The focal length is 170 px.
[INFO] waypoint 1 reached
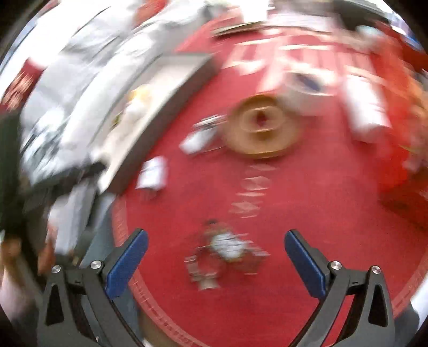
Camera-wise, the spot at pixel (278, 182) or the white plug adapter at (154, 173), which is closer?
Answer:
The spot at pixel (278, 182)
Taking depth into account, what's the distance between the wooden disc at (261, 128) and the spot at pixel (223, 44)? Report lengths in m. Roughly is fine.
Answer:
0.23 metres
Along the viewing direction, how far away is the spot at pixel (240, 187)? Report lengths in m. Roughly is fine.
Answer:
0.15 metres
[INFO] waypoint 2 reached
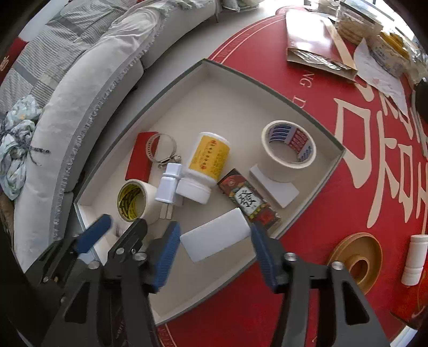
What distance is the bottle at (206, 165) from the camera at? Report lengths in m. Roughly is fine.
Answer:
0.14 metres
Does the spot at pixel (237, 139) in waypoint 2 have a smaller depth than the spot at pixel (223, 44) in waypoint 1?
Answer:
Yes
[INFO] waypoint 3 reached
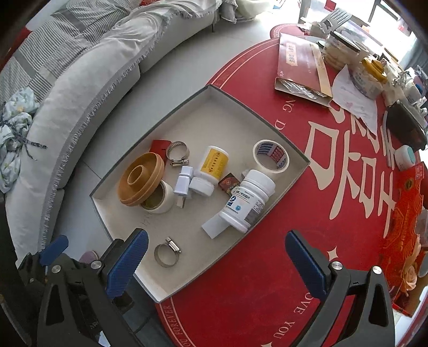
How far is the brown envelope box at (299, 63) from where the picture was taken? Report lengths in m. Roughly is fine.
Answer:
0.27 metres
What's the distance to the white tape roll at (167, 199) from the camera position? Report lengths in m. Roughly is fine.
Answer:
0.21 metres
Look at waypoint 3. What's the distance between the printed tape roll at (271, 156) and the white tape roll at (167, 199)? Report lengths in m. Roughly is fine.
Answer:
0.16 metres
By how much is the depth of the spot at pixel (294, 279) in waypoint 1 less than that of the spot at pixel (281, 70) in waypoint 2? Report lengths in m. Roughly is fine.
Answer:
0.09 metres
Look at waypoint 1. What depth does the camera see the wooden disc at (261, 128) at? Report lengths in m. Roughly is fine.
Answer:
0.15 metres
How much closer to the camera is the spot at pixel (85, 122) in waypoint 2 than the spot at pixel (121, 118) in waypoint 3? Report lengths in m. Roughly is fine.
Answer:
0.33 metres
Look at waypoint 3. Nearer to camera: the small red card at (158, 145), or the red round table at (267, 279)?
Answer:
The red round table
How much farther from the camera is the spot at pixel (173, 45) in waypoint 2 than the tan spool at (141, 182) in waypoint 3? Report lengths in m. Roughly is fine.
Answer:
0.75 metres
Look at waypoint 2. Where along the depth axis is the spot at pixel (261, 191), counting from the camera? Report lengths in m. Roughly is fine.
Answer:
0.16 metres
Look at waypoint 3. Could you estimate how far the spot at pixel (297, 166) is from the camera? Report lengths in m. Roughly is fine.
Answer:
0.23 metres
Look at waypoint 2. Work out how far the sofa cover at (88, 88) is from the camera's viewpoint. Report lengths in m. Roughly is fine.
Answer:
0.46 metres
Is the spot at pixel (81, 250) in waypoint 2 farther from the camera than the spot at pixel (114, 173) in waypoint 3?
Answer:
No
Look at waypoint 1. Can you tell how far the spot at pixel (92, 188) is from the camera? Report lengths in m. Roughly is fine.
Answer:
0.95 metres
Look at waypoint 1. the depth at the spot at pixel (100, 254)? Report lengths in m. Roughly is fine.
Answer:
0.21 metres
